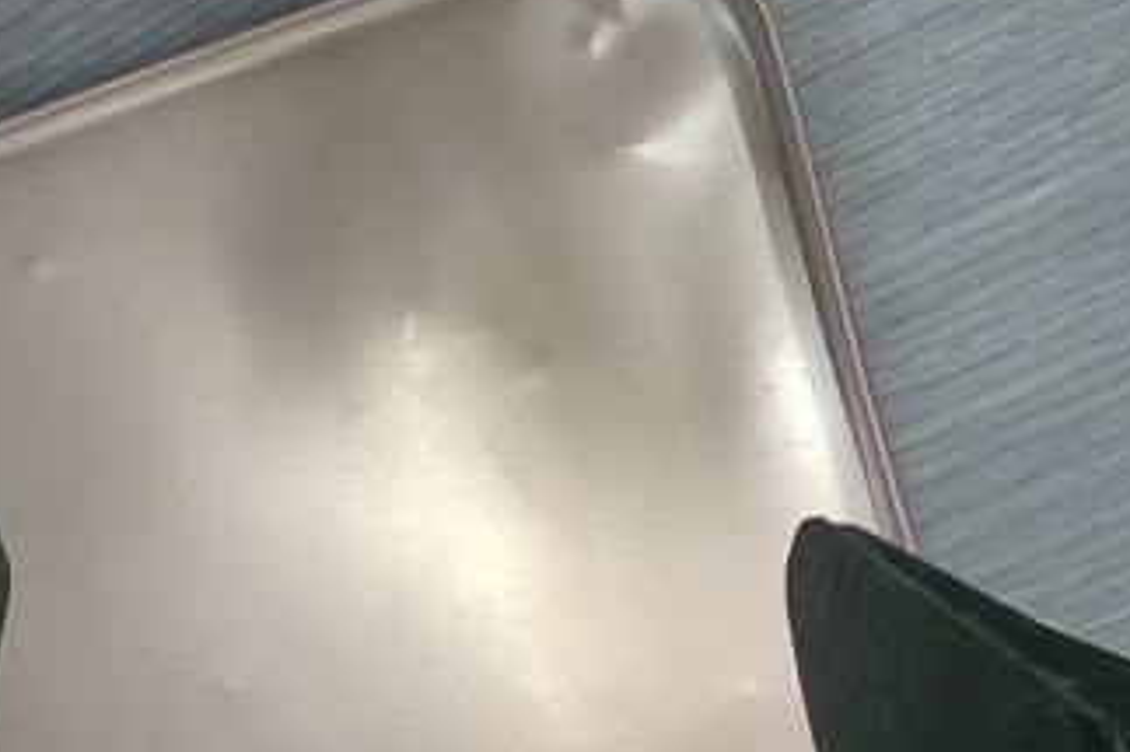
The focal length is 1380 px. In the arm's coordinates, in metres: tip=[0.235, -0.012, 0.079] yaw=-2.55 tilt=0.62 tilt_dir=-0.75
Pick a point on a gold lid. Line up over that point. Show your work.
Gold lid: pixel (313, 582)
Where the gripper would land: (465, 380)
Offset right in the image ≈ -0.024 m
Offset up in the image ≈ -0.036 m
Image right, in the arm's axes = (cos(yaw), sin(yaw)) = (cos(-2.55), sin(-2.55)) = (-0.830, -0.558)
Image up, in the arm's axes = (-sin(yaw), cos(yaw)) = (0.558, -0.830)
Move = offset right * image right + offset up * image up = -0.024 * (-0.830, -0.558) + (-0.036) * (0.558, -0.830) = (0.000, 0.043) m
New position = tip + move = (0.235, -0.012) + (0.000, 0.043) = (0.235, 0.031) m
Length of the move = sqrt(0.000^2 + 0.043^2) = 0.043 m
Already lined up (within 0.02 m)? 0.043 >= 0.02, so no
